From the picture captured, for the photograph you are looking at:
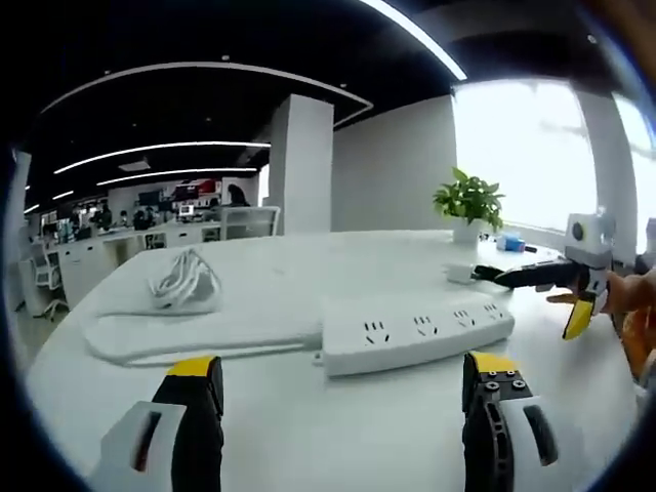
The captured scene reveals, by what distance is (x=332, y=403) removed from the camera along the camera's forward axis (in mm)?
122

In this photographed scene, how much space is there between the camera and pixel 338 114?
10.066ft

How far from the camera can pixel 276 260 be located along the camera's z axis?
1.644ft

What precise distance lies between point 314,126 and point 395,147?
118.4 cm

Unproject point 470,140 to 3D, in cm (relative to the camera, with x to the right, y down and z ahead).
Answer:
(155.8, -138.8, 192.9)

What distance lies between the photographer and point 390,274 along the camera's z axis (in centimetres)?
41.7

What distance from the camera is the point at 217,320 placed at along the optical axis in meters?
0.213

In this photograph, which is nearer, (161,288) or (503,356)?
(503,356)

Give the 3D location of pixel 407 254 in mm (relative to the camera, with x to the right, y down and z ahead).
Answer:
(199, -13, 605)

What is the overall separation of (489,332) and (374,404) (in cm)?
13.6

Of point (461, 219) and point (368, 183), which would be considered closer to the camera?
point (461, 219)

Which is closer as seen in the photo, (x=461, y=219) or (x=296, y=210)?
(x=461, y=219)

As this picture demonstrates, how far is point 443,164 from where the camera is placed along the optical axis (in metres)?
2.201

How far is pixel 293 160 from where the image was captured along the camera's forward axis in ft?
8.640

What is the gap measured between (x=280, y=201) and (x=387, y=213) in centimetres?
147.0

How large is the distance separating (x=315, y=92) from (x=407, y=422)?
3464 mm

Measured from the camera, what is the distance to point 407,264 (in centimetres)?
49.2
